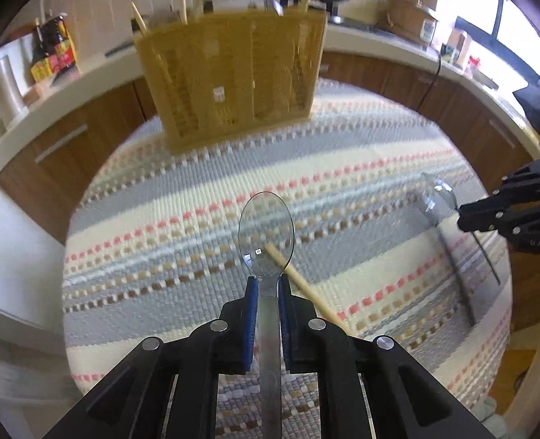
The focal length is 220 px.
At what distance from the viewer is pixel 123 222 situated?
0.184m

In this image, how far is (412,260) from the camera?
0.171m

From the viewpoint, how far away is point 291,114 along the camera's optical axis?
0.243 metres

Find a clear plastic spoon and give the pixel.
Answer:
(265, 232)

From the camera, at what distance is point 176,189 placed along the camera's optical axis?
0.203 m

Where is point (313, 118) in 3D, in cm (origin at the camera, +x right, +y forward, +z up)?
(5.8, 26.7, 13.5)

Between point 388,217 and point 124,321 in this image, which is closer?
point 124,321

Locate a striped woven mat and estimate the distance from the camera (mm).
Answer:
(197, 192), 201 mm

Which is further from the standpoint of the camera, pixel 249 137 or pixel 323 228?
pixel 249 137

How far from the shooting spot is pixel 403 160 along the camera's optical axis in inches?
9.33

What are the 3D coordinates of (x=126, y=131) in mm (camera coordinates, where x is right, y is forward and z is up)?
(-257, 313, 162)

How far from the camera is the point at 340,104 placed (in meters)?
0.291

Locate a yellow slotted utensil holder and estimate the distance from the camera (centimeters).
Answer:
(234, 77), 17.6 centimeters

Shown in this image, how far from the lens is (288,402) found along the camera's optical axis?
0.374 ft

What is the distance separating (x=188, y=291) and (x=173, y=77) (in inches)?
7.25

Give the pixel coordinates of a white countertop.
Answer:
(90, 84)

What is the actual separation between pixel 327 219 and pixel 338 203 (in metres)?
0.022

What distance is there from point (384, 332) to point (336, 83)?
39.0 cm

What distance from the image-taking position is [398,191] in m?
0.210

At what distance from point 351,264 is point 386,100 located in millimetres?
329
